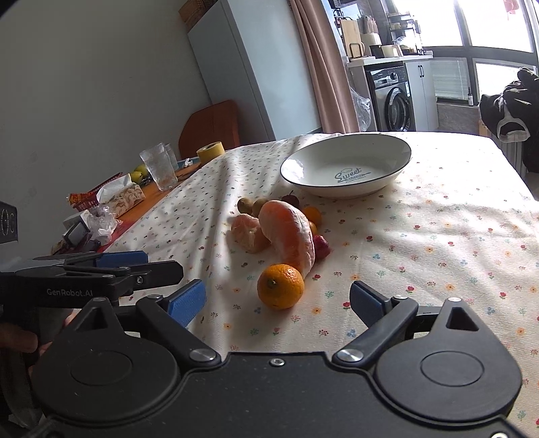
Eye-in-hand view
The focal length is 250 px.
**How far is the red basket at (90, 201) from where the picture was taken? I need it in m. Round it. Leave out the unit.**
0.65

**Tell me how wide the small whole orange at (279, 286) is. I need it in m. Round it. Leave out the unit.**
0.04

